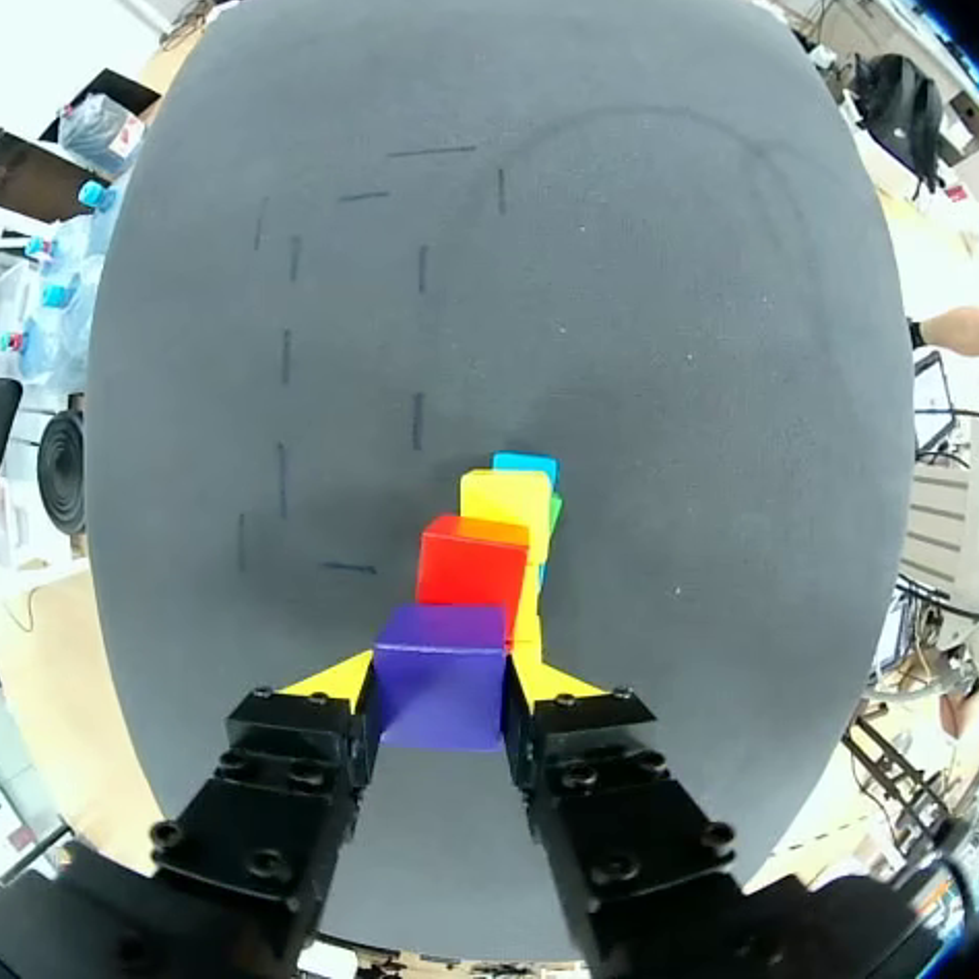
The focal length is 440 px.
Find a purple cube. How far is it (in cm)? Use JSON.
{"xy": [440, 657], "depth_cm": 9.4}
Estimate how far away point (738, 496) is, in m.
0.213
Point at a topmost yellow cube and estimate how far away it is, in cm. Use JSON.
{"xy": [494, 494], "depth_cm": 14.8}
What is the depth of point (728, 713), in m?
0.225
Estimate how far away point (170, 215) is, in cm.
25.1
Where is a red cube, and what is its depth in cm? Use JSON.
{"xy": [471, 560], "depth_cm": 12.3}
